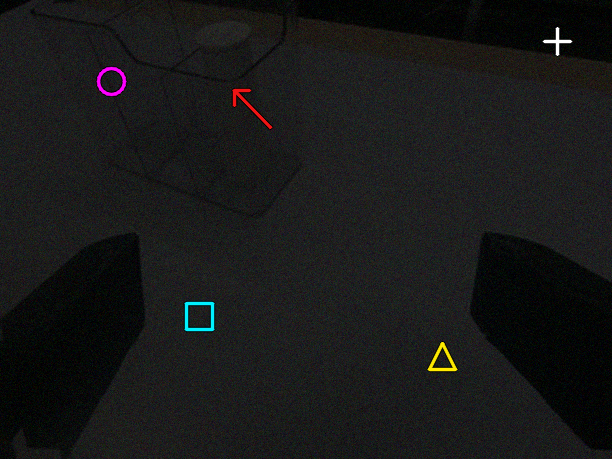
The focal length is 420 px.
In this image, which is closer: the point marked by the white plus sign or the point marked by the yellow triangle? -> The point marked by the yellow triangle.
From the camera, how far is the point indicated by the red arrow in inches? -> 6.9 inches.
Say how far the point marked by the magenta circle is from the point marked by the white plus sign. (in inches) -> 71.7 inches.
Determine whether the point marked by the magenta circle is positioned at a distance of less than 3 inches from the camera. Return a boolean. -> False
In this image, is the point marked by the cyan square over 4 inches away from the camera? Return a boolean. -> True
